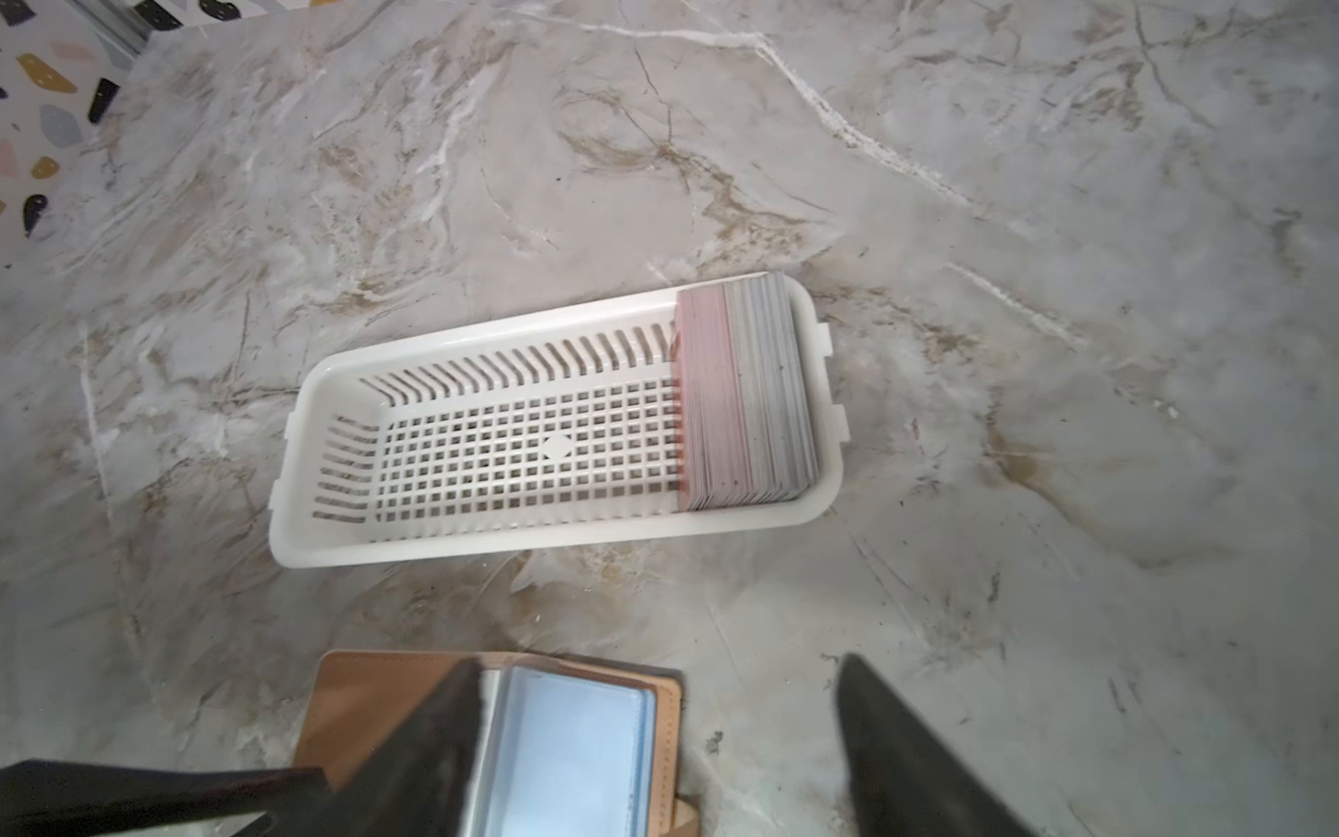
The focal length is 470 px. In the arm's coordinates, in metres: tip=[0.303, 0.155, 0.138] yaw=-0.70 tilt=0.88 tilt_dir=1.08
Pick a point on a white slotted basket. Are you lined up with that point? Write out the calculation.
White slotted basket: pixel (490, 437)
Where the gripper would land if it went straight down: (727, 652)
Gap right in the picture ≈ -0.130 m
Gap up in the picture ≈ 0.100 m
Picture right, in the arm's axes = (cos(yaw), sin(yaw)) = (cos(-0.70), sin(-0.70)) = (0.765, -0.644)
Picture up, in the arm's axes = (-sin(yaw), cos(yaw)) = (0.644, 0.765)
Move = gap right · picture right + gap up · picture up = -0.130 · (0.765, -0.644) + 0.100 · (0.644, 0.765) = (-0.035, 0.160) m
Goal = tip + move = (0.303, 0.155) + (-0.035, 0.160) = (0.268, 0.315) m
Distance to move = √((-0.035)² + 0.160²) = 0.164 m
Lined up (within 0.02 m)? 0.164 ≥ 0.02, so no
